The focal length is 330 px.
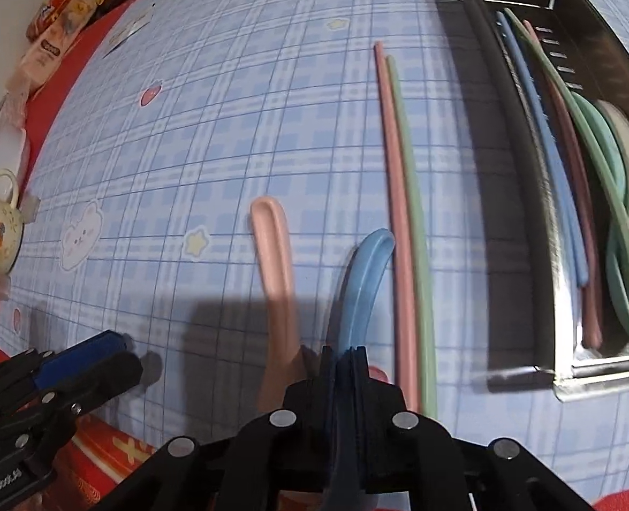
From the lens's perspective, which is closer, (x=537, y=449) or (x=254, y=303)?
(x=537, y=449)

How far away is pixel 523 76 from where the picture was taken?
14.1cm

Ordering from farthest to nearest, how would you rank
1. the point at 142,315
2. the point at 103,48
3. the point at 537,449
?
the point at 103,48, the point at 142,315, the point at 537,449

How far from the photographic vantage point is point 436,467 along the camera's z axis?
0.06m

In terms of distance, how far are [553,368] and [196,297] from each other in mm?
171

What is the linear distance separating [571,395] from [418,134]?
0.471 feet

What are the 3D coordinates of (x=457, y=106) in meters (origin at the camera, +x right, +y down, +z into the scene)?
(0.079, -0.085, 0.160)

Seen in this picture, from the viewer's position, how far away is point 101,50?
35.8 cm

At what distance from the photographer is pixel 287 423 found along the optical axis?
0.08 meters

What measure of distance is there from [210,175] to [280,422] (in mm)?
160

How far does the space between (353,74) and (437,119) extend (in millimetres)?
65

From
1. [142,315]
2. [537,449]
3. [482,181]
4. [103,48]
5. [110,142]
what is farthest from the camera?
[103,48]

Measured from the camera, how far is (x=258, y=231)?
0.17 meters

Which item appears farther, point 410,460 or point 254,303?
point 254,303

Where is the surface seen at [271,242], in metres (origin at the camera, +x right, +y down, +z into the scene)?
(-0.022, -0.007, 0.165)

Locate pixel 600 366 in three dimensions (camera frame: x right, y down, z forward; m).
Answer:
(0.130, 0.050, 0.102)

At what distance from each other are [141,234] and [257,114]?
0.363 feet

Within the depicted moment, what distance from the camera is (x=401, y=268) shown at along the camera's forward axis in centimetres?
14.2

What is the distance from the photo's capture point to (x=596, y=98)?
13.4 cm

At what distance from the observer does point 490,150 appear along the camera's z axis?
0.15 meters

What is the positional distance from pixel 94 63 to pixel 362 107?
0.45m

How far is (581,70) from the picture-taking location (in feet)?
0.46

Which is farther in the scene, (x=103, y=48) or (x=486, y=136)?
(x=103, y=48)
